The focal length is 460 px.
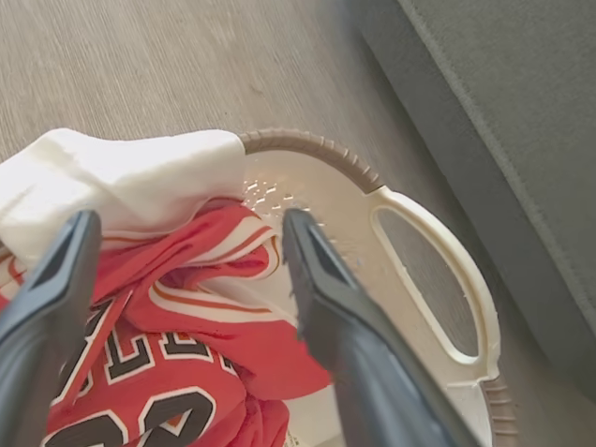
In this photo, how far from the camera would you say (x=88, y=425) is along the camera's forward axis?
209mm

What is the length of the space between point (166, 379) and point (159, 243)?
0.07 metres

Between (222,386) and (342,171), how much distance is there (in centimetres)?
13.4

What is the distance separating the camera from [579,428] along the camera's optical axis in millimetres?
530

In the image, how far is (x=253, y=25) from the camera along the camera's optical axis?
46.9 centimetres

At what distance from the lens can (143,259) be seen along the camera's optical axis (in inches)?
8.90

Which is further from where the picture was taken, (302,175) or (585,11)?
(585,11)

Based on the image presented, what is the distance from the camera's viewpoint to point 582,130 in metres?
0.35

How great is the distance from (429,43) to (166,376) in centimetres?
33.4

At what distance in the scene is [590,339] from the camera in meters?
0.40

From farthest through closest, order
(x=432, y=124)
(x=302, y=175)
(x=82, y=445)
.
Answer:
(x=432, y=124)
(x=302, y=175)
(x=82, y=445)

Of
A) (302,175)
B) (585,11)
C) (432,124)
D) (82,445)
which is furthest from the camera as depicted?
(432,124)

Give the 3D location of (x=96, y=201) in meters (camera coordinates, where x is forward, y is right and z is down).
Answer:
(0.187, -0.086, -0.009)

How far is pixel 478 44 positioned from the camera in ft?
1.23

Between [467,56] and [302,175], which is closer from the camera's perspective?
[302,175]

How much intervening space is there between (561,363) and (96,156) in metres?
0.43

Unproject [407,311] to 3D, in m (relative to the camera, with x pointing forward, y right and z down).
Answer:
(0.293, 0.061, 0.050)

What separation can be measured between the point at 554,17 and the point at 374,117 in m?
0.20

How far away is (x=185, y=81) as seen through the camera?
409 mm

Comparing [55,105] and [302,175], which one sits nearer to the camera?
[302,175]

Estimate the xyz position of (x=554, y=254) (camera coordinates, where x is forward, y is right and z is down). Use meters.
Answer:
(0.395, 0.192, 0.022)

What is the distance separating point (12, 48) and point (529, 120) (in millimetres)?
411

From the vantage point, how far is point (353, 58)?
0.53 m
